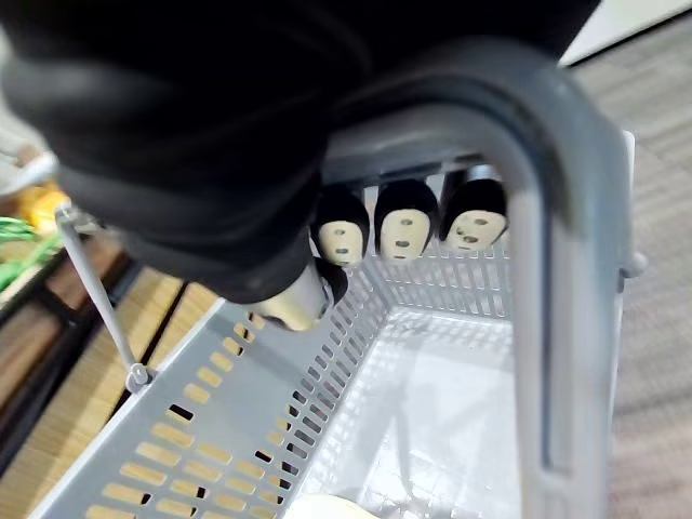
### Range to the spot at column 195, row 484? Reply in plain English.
It's about 23.0cm away.

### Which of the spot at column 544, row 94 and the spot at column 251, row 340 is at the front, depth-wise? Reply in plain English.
The spot at column 544, row 94, by the look of it.

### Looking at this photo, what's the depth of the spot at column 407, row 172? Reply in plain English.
7.1cm.

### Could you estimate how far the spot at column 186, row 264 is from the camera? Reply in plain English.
Its depth is about 6.8cm.

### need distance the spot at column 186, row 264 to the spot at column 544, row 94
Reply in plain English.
Just about 7.0cm.

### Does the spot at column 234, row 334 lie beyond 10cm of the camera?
Yes.

